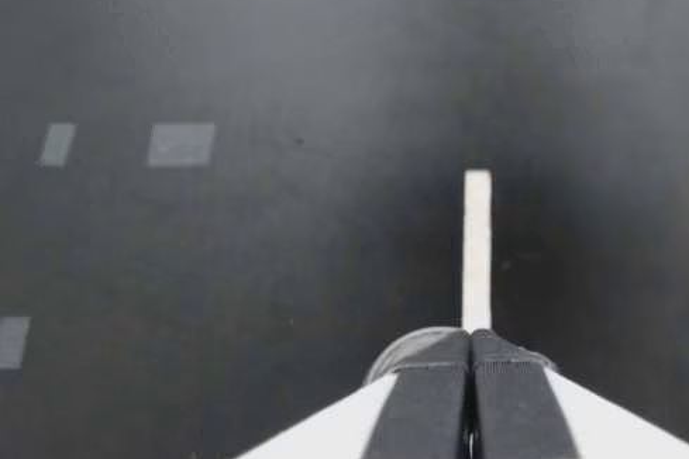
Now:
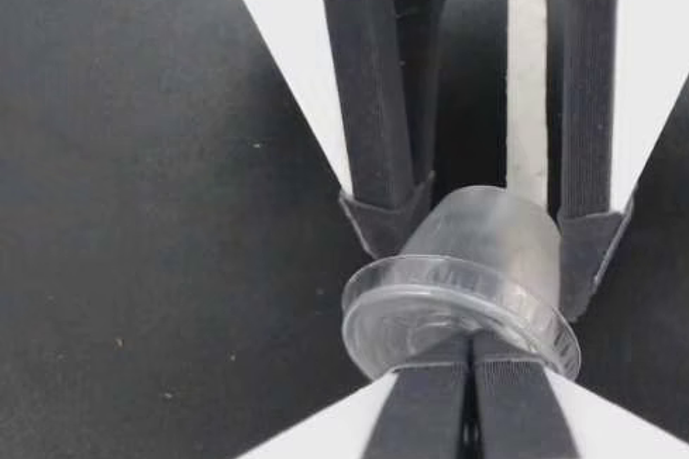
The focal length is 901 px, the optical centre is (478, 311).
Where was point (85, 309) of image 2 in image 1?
[170, 433]
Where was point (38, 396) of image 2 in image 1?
out of view
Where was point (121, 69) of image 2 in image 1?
[199, 269]
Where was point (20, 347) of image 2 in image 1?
out of view
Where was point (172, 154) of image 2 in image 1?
[233, 327]
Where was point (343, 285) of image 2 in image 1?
hidden
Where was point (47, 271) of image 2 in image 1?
[144, 406]
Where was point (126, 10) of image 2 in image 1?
[203, 229]
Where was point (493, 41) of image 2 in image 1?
[454, 253]
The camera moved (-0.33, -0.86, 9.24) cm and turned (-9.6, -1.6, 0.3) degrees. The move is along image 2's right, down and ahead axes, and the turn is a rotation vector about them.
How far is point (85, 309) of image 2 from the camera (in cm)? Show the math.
Same point in image 1: (170, 433)
Lens distortion: small
Without the rotation = (170, 433) rotated by (9.6, 1.6, -0.3) degrees = (201, 282)
Parallax in x = 201 - 85 = 116 px
Pixels from centre = 201 - 478 = -277 px
Depth = (focal length · move right - pixels from centre · move ahead) / parallax = (901 · (-0.33) - (-277) · 9.24) / 116 = (-297.33 - (-2559.48)) / 116 = 2262.15 / 116 = 19.5 cm
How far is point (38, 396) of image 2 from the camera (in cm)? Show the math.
Same point in image 1: out of view, so can't triangulate
Depth ≈ 19.0 cm
